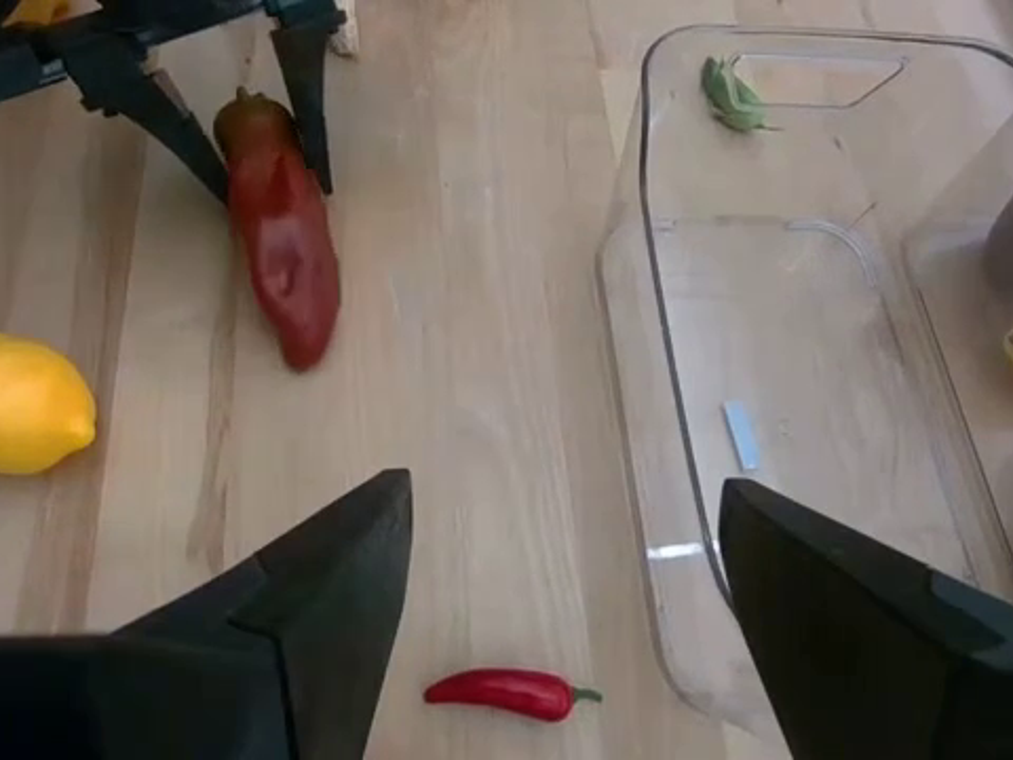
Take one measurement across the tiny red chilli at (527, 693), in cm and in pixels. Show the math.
Physical size ~ 5.1 cm
Endpoints: (439, 680), (577, 701)
Size in pixels = sqrt((577 - 439)**2 + (701 - 680)**2) = 140 px
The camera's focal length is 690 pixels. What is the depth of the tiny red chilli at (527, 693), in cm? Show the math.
Distance from the camera = focal length * physical size / size in pixels = 690 * 5.1 / 140 = 25.1 cm
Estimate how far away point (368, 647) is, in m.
0.082
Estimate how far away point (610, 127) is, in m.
0.372
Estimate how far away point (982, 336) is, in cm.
34.8
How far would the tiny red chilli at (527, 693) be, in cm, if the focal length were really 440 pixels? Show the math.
Distance from the camera = focal length * physical size / size in pixels = 440 * 5.1 / 140 = 16.0 cm
